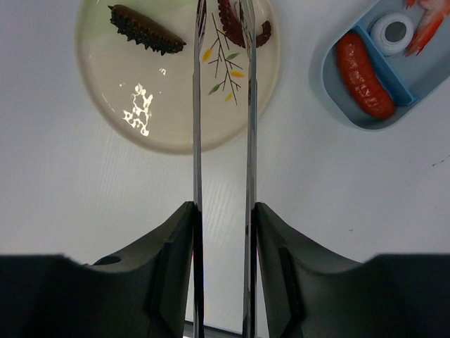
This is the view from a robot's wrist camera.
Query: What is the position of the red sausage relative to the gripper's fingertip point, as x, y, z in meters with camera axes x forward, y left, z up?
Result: (0.120, -0.135, 0.105)
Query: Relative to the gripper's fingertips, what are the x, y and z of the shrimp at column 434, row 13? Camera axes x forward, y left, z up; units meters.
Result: (0.120, -0.206, 0.175)
